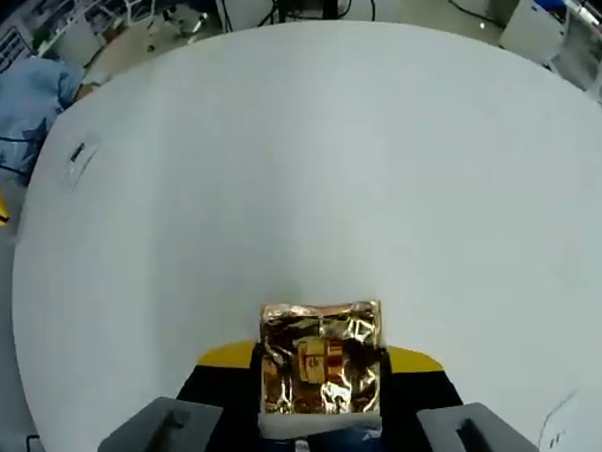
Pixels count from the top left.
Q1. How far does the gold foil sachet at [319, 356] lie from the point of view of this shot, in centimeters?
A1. 11.8cm

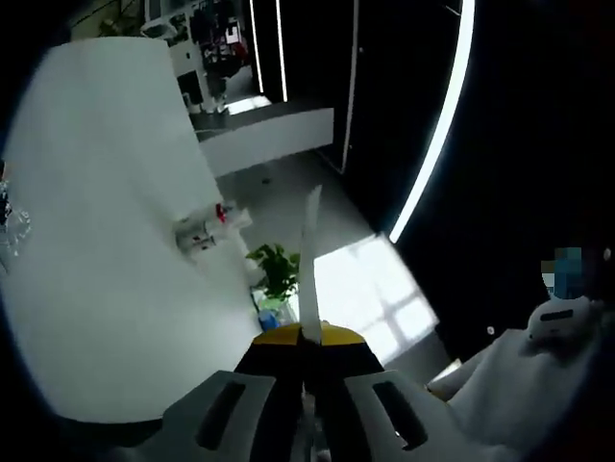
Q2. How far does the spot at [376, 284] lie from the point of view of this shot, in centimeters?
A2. 274.8cm

